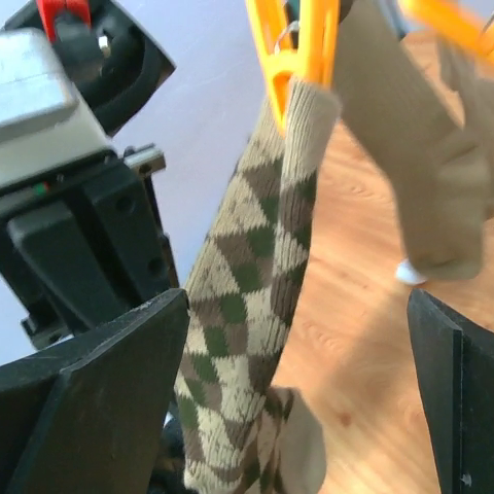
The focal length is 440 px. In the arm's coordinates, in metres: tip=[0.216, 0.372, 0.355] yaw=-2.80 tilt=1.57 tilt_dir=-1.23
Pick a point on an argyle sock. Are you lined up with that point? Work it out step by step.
Argyle sock: at (242, 298)
Going straight down, the gripper lands at: (296, 302)
Offset right in the picture ~ -0.025 m
Offset up in the picture ~ 0.010 m
Picture right, in the arm's axes = (cos(yaw), sin(yaw)) = (cos(-2.80), sin(-2.80)) = (-0.942, -0.335)
Picture up, in the arm's axes = (-sin(yaw), cos(yaw)) = (0.335, -0.942)
Move = offset right * picture right + offset up * picture up = -0.025 * (-0.942, -0.335) + 0.010 * (0.335, -0.942) = (0.027, -0.001) m
Target = tip + move = (0.216, 0.372) + (0.027, -0.001) = (0.243, 0.371) m
Distance to move = sqrt(0.027**2 + (-0.001)**2) = 0.027 m
Lined up (within 0.02 m)? 0.027 >= 0.02, so no
